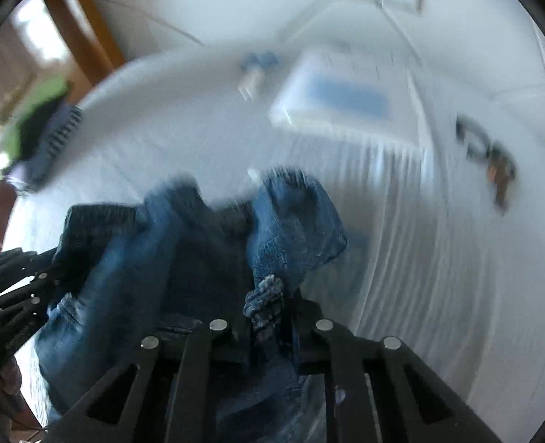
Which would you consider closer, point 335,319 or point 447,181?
point 335,319

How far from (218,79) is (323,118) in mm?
181

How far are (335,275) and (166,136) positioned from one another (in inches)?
9.47

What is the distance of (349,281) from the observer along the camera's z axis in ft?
0.490

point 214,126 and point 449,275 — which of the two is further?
point 214,126

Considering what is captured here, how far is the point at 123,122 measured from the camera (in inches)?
10.89

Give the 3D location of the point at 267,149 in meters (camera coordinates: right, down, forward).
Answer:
(-0.004, -0.069, 0.206)

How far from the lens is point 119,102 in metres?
0.317

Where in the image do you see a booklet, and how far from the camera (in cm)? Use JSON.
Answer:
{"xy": [342, 100], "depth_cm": 21.6}

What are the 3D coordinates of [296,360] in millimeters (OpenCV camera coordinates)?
(9, 48, 66)

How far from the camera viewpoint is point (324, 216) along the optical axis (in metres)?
0.122

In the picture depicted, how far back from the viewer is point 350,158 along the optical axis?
191mm

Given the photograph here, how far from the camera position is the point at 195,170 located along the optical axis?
20.7 centimetres

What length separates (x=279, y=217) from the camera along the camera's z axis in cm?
11.3

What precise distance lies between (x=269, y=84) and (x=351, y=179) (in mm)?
175

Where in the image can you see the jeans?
[182,256]

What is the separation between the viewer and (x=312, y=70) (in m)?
0.244

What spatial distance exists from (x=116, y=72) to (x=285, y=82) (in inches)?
22.23

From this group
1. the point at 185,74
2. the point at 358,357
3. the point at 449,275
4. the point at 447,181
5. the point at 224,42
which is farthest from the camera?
the point at 224,42
